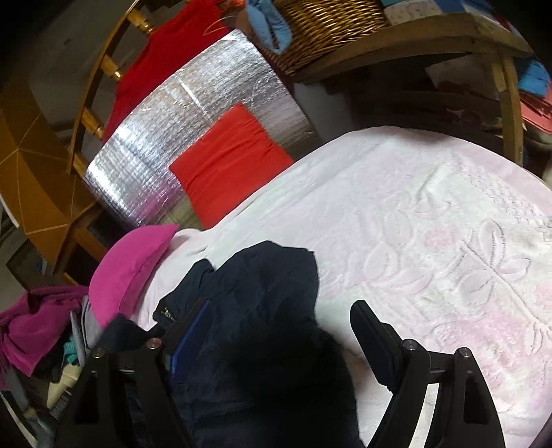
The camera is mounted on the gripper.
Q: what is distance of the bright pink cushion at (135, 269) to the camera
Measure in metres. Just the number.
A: 0.453
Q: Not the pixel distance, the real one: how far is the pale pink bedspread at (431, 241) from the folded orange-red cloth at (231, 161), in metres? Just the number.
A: 0.650
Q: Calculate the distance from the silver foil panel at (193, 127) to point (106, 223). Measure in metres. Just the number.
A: 0.617
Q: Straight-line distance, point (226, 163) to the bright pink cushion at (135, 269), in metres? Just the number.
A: 0.455
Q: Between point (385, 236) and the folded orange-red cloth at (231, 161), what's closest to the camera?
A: point (385, 236)
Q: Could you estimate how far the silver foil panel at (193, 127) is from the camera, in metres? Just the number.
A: 0.715
